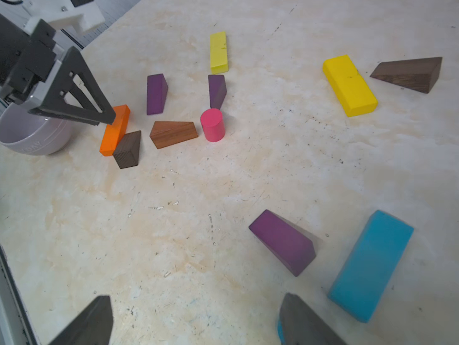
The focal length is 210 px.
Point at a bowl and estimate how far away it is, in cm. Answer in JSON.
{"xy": [51, 130], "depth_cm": 31.6}
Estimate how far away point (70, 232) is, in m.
0.291
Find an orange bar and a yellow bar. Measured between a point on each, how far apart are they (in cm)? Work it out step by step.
Orange bar: at (110, 137), depth ≈ 33.5 cm
Yellow bar: at (356, 97), depth ≈ 25.4 cm
Offset in the image plane ≈ 33.0 cm
Depth offset = 33.5 - 25.4 = 8.1 cm
Total distance = sqrt(offset in the image plane^2 + depth offset^2) = sqrt(33.0^2 + 8.1^2) = 34.0 cm
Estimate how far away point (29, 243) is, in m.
0.300
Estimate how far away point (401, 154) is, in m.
0.227
